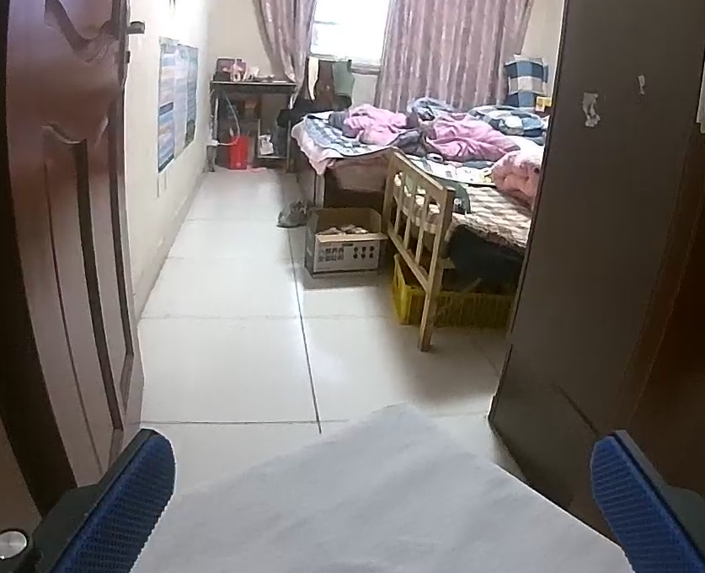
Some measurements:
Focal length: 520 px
(1) From the camera, how far is the spot at column 609, row 179? Answer in a sentence.
Solution: It's roughly 85.5 cm from the lens.
(2) Quick one: depth of the spot at column 232, row 457? Tell me briefly.
Solution: About 118.6 cm.
(3) How far does the spot at column 106, row 136 lie from the point of view of this shot? Tell me briefly.
Solution: 93.0 cm, roughly.
(4) checking depth order, the spot at column 195, row 51 or the spot at column 24, row 337 nearer the camera? Tell me briefly.
Solution: the spot at column 24, row 337
(5) Which is further off, the spot at column 38, row 55 or the spot at column 682, row 136? Answer in a sentence.
Solution: The spot at column 682, row 136 is the more distant one.
(6) How far is the spot at column 232, row 457 away from the spot at column 682, row 136? Tell me briefly.
Solution: Roughly 115.3 cm in a straight line.
